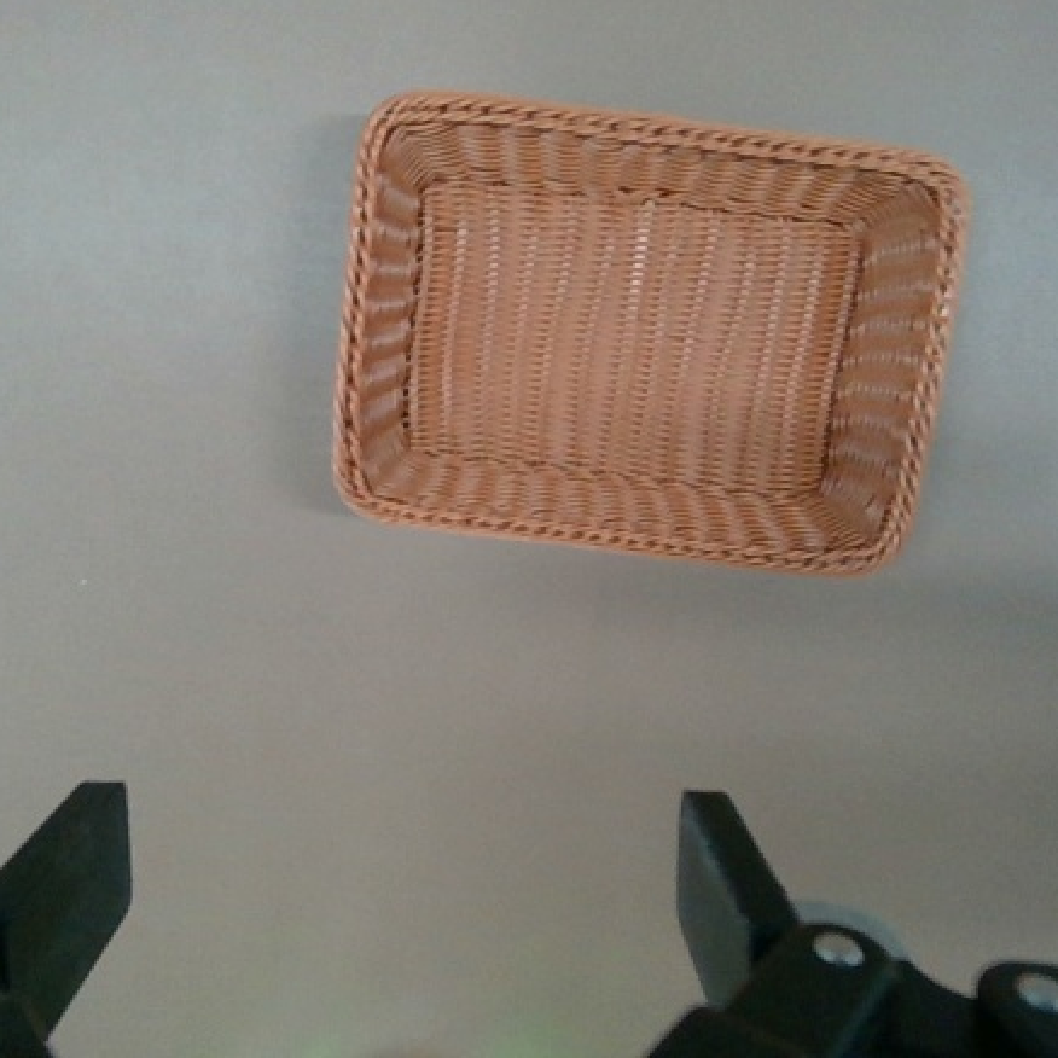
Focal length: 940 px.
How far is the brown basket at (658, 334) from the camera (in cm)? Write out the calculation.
Actual size: about 34.5 cm
Edge pixels: (346, 297), (940, 371)
Size in the image = sqrt((940 - 346)^2 + (371 - 297)^2) = 599 px
Distance = focal length * actual size / size in the image = 940 * 34.5 / 599 = 54.1 cm
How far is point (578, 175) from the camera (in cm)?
56.6
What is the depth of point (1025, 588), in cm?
62.6
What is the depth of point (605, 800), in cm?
66.0
